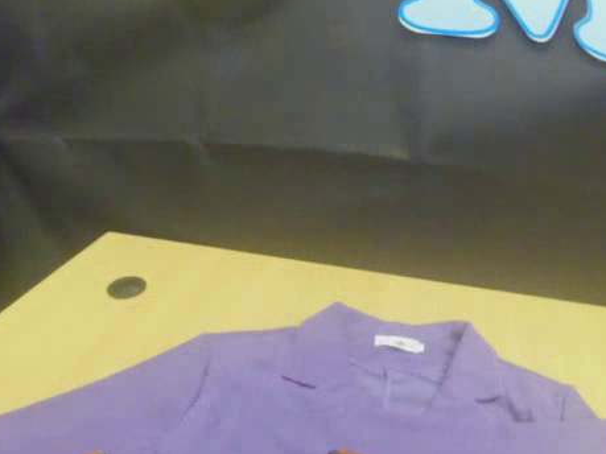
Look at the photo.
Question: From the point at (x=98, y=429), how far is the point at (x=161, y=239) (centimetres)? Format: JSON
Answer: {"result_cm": 43.9}

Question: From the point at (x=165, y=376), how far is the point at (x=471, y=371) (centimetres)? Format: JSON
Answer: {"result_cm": 30.8}

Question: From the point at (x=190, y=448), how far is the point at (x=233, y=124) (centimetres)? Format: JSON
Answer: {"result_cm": 46.5}

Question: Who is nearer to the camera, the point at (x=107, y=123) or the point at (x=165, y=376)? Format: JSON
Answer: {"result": "point at (x=165, y=376)"}

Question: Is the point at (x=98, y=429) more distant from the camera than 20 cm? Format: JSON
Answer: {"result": true}

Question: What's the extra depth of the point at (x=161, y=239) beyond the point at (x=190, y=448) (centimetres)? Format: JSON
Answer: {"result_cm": 40.2}

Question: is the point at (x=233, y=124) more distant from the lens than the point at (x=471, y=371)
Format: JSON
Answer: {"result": true}

